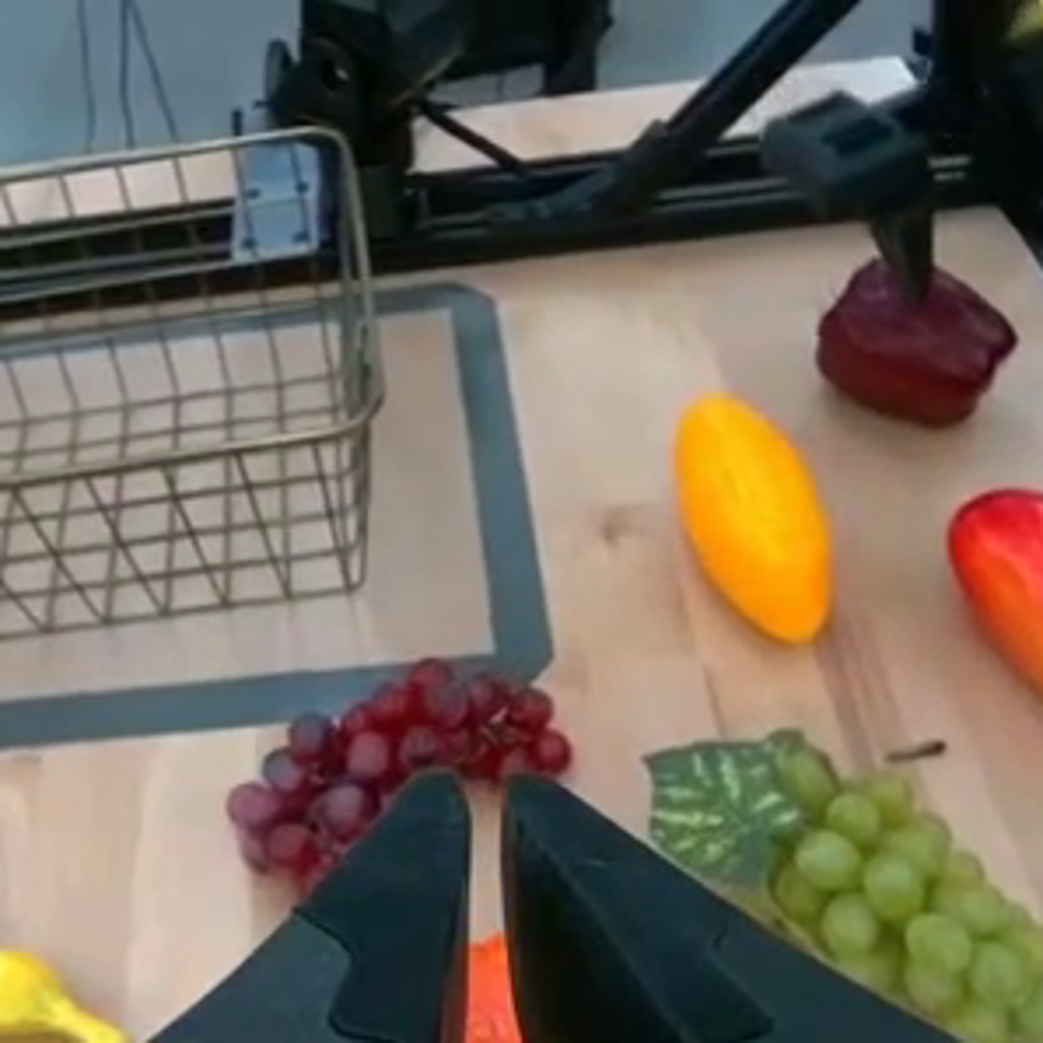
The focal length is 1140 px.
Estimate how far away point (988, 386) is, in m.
0.521
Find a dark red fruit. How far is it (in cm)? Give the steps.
Pixel: (915, 341)
Edge pixels: (842, 297), (981, 392)
Apparent size = sqrt((981 - 842)^2 + (392 - 297)^2) = 168 px
Physical size ≈ 7.6 cm
Distance from the camera = focal length * physical size / apparent size = 1140 * 7.6 / 168 = 51.6 cm
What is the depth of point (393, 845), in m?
0.089
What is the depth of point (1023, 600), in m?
0.422
